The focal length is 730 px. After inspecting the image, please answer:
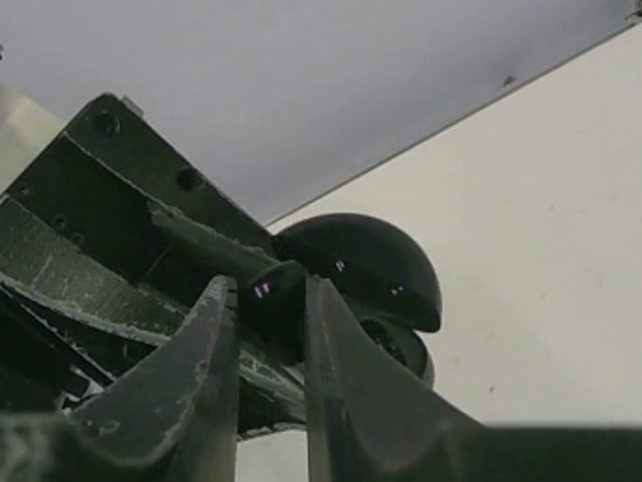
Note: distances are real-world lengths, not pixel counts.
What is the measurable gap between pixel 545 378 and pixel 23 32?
518 mm

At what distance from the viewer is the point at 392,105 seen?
2.700ft

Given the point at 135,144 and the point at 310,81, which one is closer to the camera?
the point at 135,144

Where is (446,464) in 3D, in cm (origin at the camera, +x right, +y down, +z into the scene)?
(0.7, 1.2, 3.9)

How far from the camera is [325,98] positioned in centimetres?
78.4

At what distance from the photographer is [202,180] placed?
0.221 metres

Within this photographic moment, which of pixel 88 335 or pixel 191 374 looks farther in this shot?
pixel 88 335

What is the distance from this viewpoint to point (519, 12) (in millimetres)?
817

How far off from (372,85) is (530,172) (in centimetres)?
21.8

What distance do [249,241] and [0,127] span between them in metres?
0.093

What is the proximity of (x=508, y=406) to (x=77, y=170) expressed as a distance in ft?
1.203

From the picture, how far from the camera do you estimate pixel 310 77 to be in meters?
0.764

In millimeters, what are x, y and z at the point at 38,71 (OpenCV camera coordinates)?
(-262, -156, 651)

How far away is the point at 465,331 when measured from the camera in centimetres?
55.9

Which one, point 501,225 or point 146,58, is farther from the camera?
point 146,58

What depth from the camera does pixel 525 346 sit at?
53.3 centimetres

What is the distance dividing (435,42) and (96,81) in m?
0.367

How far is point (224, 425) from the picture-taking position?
0.324 ft

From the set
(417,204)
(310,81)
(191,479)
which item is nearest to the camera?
(191,479)

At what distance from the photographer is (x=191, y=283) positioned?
0.240 metres

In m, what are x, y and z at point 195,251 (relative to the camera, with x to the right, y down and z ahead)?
(-0.039, 0.003, 0.220)

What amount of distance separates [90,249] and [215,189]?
0.046 metres

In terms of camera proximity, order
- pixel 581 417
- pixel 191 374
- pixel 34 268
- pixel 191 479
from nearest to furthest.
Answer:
pixel 191 479, pixel 191 374, pixel 34 268, pixel 581 417
